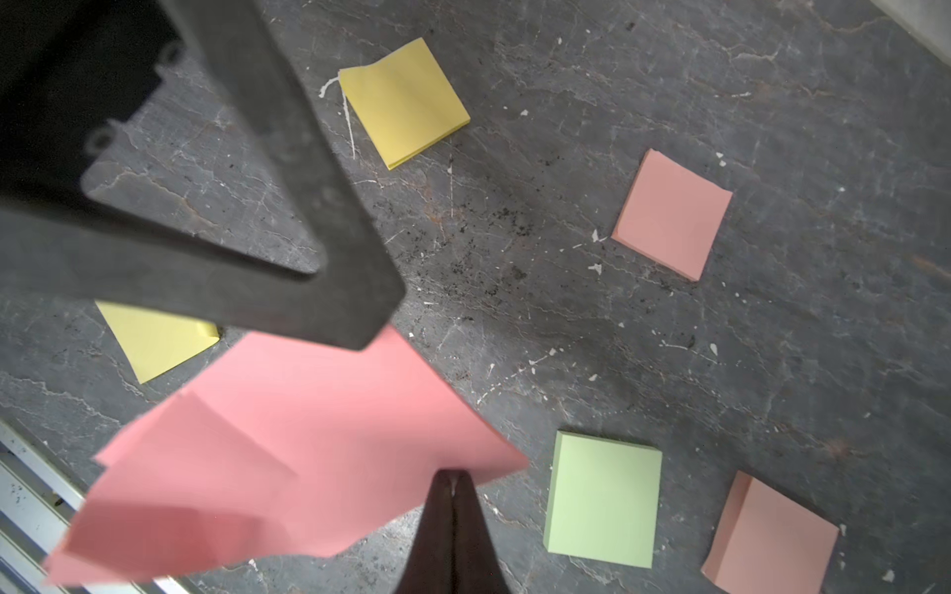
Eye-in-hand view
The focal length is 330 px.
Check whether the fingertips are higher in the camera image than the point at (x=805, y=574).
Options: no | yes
yes
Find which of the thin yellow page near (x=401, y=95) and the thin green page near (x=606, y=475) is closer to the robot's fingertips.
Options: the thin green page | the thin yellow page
the thin green page
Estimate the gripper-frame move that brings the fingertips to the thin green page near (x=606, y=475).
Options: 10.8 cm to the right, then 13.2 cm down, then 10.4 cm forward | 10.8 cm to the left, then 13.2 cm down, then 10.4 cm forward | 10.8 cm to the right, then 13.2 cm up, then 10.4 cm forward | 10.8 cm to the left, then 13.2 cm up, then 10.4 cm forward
10.8 cm to the right, then 13.2 cm down, then 10.4 cm forward
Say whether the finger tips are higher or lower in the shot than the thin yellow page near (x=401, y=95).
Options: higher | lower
lower
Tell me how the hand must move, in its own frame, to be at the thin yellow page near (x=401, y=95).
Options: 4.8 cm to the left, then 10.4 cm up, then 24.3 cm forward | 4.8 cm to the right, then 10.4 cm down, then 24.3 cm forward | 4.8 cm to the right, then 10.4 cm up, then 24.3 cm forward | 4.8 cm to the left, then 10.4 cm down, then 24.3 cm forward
4.8 cm to the left, then 10.4 cm up, then 24.3 cm forward
